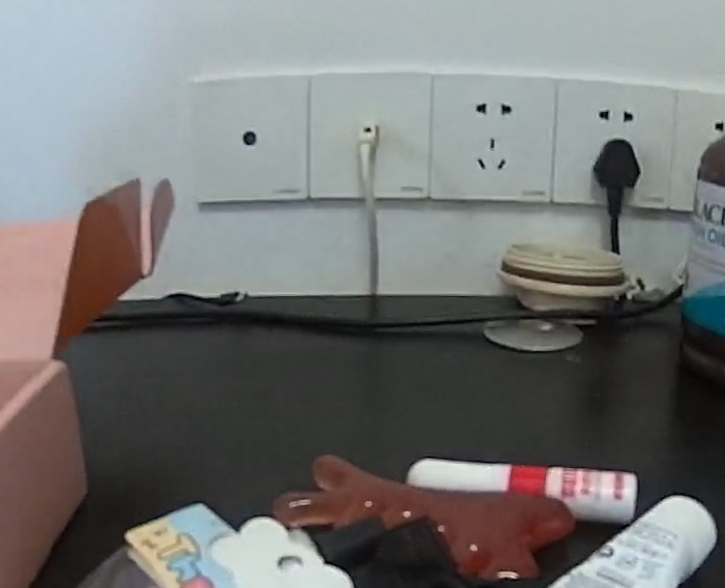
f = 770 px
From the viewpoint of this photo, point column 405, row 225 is 54.9 cm away.
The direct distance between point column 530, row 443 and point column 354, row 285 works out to 26.4 cm.
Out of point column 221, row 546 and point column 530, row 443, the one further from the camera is point column 530, row 443.
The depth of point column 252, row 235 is 56.5 cm.
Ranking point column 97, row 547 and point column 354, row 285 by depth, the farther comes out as point column 354, row 285.
